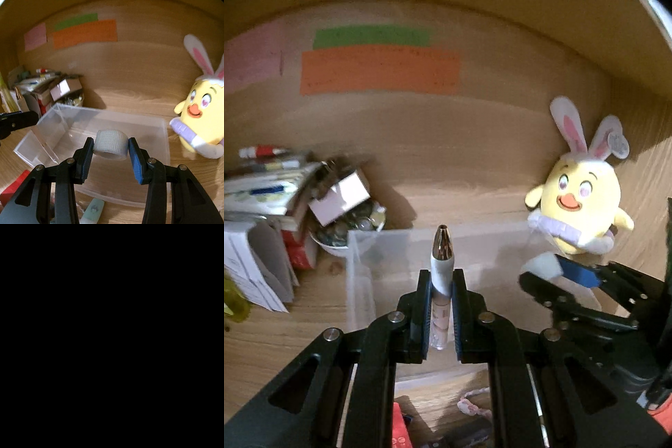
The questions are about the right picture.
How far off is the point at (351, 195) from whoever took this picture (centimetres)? 22.6 centimetres
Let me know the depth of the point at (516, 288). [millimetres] 283 millimetres
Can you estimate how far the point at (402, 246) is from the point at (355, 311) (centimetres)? 10.3 centimetres
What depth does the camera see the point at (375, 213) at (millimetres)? 268 millimetres
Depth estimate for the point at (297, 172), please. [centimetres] 18.1 centimetres
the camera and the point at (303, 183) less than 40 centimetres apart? Yes
